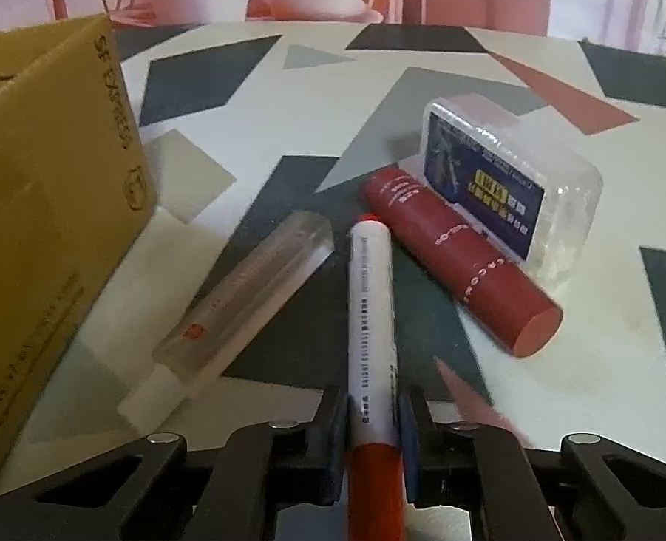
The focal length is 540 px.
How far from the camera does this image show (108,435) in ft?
0.58

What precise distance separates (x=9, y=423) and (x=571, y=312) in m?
0.21

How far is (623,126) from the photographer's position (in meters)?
0.30

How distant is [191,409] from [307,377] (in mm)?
43

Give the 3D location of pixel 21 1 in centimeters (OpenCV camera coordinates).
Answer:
(-39.1, -32.9, 54.8)

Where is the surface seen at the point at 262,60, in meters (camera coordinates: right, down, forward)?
(-0.057, -0.163, 0.409)

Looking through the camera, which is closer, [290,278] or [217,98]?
[290,278]

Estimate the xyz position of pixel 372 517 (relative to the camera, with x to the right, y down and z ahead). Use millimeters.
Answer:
(8, 54, 113)

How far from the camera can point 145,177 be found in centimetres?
25.5

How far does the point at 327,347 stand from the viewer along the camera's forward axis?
0.20 meters

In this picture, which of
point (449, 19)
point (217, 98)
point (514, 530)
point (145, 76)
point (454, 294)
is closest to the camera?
point (514, 530)

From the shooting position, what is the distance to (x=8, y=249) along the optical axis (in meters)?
0.17

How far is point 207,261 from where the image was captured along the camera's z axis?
0.24 m

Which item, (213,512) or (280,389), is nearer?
(213,512)

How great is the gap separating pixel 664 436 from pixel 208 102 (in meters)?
0.33

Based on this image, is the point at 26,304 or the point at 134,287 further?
the point at 134,287

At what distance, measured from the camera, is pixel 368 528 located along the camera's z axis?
0.368ft

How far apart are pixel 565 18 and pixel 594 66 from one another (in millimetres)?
71

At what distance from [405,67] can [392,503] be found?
33.3 centimetres

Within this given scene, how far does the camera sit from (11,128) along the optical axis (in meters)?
0.16

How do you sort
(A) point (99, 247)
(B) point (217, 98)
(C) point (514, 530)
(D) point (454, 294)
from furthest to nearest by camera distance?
(B) point (217, 98), (A) point (99, 247), (D) point (454, 294), (C) point (514, 530)

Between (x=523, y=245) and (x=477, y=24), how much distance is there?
333 mm

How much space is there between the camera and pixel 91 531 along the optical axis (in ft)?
0.20
